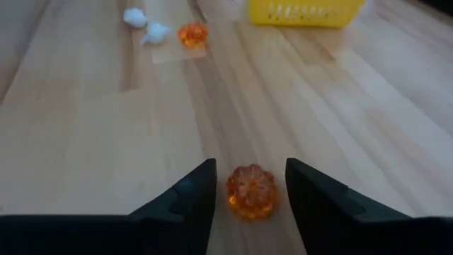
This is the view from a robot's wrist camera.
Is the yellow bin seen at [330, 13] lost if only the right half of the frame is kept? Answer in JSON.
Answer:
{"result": "no"}
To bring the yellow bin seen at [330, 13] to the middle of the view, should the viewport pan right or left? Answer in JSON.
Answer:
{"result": "right"}
